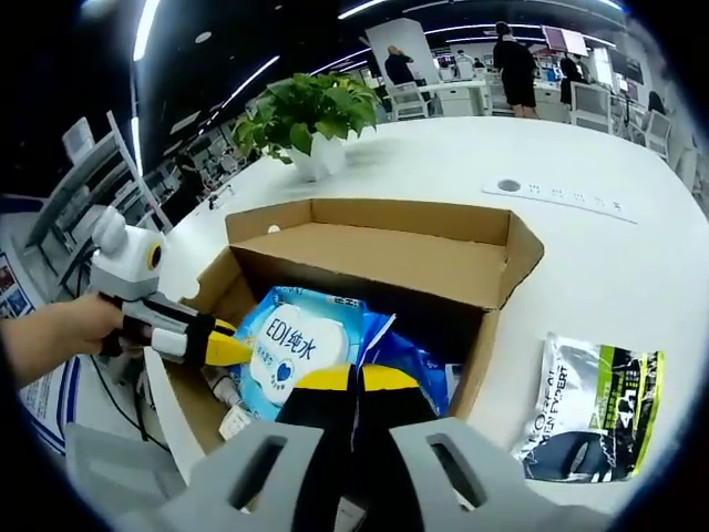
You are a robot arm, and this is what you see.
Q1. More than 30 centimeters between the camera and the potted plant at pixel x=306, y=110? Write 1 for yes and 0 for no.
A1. 1

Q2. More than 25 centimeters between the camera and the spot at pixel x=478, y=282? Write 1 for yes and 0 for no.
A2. 0

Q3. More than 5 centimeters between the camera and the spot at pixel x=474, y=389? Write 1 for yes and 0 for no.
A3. 1

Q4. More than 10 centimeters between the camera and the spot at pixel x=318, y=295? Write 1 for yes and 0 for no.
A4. 1

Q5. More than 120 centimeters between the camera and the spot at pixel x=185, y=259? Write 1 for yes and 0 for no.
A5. 0

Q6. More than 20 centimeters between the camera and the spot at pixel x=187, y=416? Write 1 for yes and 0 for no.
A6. 0

